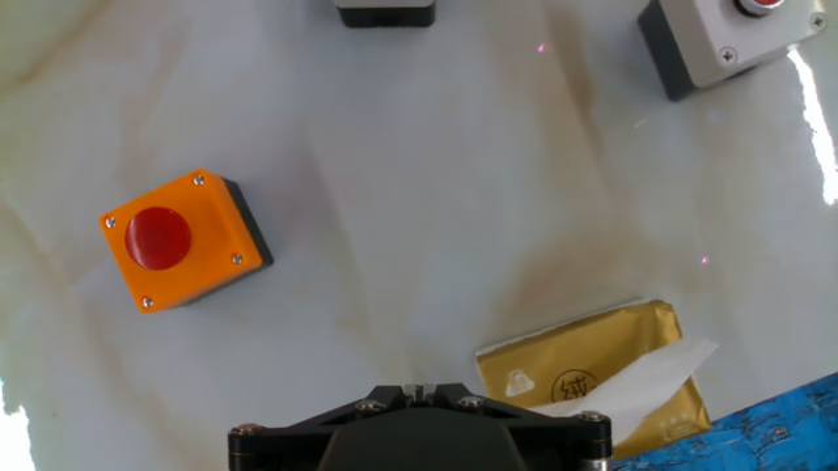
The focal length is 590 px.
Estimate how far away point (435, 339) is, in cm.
44.6
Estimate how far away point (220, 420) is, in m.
0.448
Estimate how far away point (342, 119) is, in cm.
45.5
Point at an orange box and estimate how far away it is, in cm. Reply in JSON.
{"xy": [185, 240], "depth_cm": 37.0}
